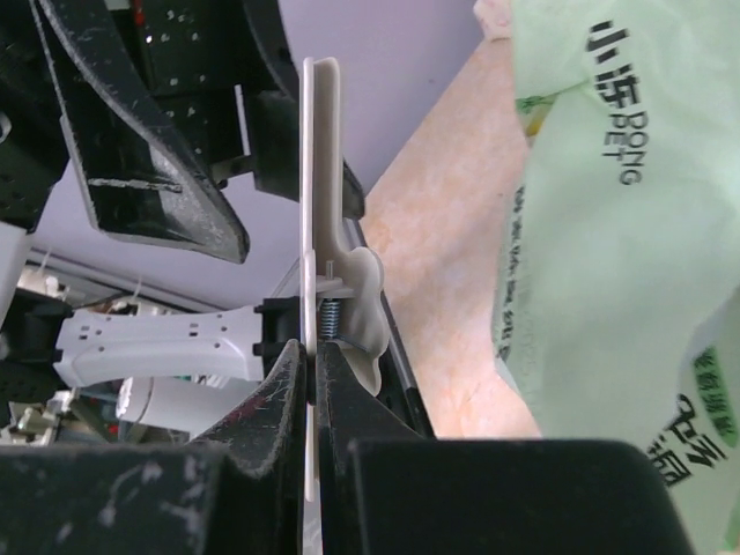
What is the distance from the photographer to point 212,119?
0.230 metres

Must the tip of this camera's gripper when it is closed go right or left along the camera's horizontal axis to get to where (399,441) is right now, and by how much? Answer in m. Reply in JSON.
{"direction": "right", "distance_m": 0.018}

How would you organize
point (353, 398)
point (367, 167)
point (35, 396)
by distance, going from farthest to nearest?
1. point (367, 167)
2. point (35, 396)
3. point (353, 398)

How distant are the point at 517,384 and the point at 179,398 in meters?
0.591

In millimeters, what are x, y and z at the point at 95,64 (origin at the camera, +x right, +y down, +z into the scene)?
(-94, -73, 164)

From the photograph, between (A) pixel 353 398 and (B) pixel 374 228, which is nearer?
(A) pixel 353 398

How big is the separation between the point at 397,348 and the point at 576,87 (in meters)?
0.400

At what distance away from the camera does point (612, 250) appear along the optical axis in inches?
6.76

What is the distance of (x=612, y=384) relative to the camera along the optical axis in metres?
0.154

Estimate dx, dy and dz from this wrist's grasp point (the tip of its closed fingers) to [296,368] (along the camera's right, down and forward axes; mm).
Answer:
(-1, 0, -33)

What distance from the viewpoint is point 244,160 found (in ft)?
0.820

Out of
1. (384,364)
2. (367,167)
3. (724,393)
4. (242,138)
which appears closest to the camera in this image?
(724,393)

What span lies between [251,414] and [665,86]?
0.172m

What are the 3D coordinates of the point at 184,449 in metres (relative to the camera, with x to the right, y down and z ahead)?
(-0.013, 0.012, 0.033)

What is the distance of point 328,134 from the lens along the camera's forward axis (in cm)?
14.6

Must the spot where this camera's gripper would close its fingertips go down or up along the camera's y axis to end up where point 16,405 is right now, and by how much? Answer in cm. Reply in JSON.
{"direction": "down", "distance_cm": 10.5}

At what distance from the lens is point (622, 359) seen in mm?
154

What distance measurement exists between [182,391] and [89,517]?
710 mm

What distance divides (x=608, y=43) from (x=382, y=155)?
58.0 centimetres

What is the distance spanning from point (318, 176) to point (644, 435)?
0.117m

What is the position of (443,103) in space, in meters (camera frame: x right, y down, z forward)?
(0.092, -0.222, 0.647)

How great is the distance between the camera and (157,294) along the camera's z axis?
0.801m

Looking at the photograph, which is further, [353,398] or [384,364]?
[384,364]

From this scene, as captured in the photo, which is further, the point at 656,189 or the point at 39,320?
the point at 39,320

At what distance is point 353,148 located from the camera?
2.413 ft

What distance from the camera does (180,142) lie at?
16.9cm

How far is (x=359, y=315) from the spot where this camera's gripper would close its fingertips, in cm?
1.8
